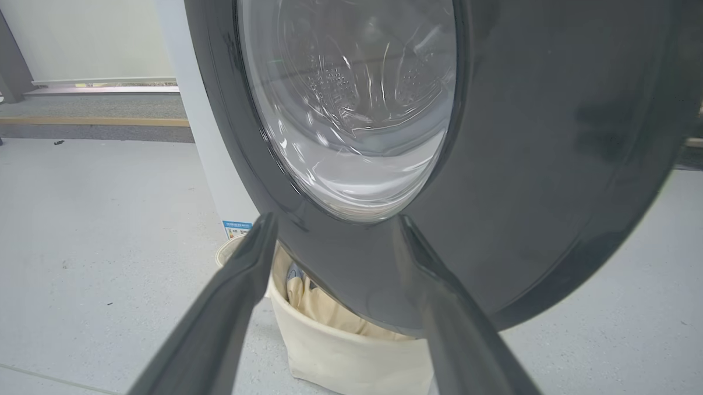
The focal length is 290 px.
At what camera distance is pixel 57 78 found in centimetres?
136.3

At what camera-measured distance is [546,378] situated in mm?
510

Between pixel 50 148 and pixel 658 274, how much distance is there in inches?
90.61

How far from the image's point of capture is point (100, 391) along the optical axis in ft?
1.55

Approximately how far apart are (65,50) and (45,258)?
1197 millimetres

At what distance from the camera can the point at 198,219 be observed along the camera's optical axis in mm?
854

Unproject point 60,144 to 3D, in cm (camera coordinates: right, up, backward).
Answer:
(-140.2, 25.5, -127.6)

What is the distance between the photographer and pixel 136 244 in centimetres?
76.5

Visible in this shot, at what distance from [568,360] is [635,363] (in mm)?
131

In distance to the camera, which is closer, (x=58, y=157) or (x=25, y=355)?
(x=25, y=355)

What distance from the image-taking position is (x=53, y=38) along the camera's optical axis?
1.24 meters

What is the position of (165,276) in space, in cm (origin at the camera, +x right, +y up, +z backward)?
(-45.1, -19.3, -67.7)

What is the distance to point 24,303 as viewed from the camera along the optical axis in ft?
1.97

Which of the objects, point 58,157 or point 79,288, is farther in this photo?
point 58,157

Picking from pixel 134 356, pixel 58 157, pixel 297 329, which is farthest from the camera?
pixel 58 157

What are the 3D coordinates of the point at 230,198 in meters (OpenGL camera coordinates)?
(-0.247, -0.002, -0.572)

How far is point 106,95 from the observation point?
4.512 ft

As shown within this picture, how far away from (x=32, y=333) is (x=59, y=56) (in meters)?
1.47

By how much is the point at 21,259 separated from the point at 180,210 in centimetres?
41.1

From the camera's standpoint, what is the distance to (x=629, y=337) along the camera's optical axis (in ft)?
1.87

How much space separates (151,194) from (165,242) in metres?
0.29

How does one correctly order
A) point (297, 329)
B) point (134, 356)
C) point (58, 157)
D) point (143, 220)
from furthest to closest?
point (58, 157), point (143, 220), point (134, 356), point (297, 329)
